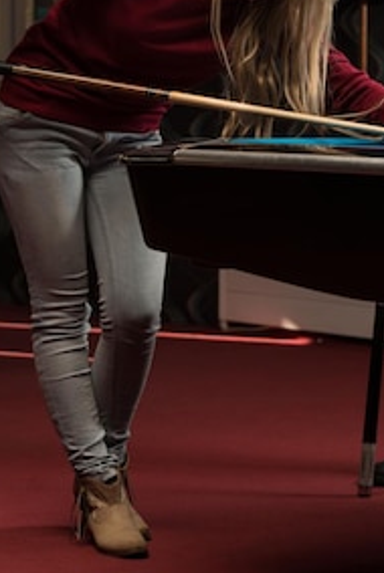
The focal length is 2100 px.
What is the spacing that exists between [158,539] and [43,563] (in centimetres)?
26

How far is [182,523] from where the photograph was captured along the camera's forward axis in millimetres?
3682

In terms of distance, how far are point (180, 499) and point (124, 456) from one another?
1.32 feet

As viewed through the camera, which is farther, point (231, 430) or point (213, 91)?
point (213, 91)

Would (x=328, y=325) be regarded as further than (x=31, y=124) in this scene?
Yes

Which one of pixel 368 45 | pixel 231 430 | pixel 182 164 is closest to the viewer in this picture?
pixel 182 164

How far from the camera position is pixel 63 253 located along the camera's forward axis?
3.36 m

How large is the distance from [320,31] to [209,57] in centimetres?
20

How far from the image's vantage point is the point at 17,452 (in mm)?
4350

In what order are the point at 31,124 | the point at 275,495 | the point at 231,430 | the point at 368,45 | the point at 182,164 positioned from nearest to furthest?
1. the point at 182,164
2. the point at 31,124
3. the point at 275,495
4. the point at 231,430
5. the point at 368,45

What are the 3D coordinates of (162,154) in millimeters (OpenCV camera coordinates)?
(-39, -177, 2809)

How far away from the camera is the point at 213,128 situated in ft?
21.1

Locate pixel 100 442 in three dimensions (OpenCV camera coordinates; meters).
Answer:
(-0.15, 0.25, 3.43)

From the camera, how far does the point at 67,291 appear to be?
11.1 ft

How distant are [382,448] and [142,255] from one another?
1.19m

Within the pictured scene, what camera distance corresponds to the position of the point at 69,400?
11.1ft

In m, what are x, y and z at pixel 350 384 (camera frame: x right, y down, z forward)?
(0.40, 0.25, 5.31)

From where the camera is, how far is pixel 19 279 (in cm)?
712

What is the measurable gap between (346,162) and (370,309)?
11.2 ft

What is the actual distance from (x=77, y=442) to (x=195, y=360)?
2356mm

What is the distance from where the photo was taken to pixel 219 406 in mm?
4982

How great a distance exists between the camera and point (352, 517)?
3715 mm
